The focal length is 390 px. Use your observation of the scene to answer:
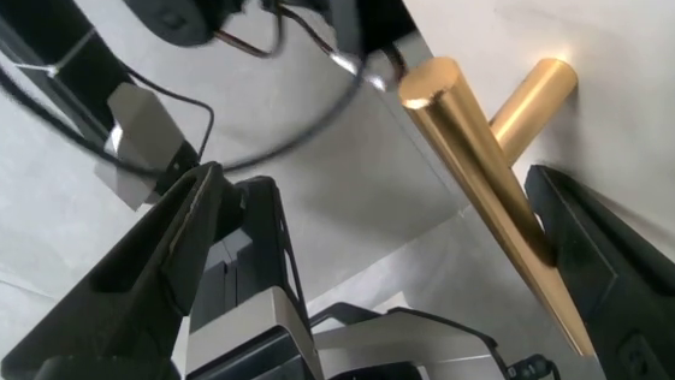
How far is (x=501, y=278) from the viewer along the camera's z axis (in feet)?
2.534

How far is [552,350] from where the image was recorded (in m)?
0.650

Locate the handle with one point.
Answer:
(492, 199)

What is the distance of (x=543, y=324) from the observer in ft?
2.233

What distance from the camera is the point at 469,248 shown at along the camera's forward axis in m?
0.861

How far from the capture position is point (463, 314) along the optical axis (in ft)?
2.584

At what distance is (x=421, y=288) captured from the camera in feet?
2.906

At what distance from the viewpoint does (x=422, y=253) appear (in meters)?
0.930
